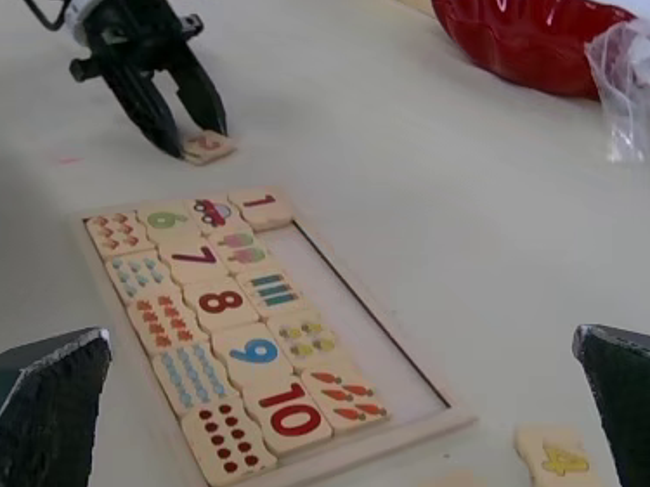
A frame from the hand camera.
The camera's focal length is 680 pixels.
How far do you reckon point 299,326 is from point 184,229, in metres?
=> Approx. 0.092 m.
what is distance between point 11,401 and point 635,482
[metres]
=> Approx. 0.077 m.
i need the depth for point 11,401
[metres]
=> Approx. 0.067 m.
From this vantage point, how far off is point 299,326, in metres?
=> Approx. 0.317 m.
Is point 527,449 in front of point 635,482, as seen from the camera? Answer yes or no.
=> No.
Is point 377,293 less than 0.15 m from the camera? Answer yes or no.
=> No.
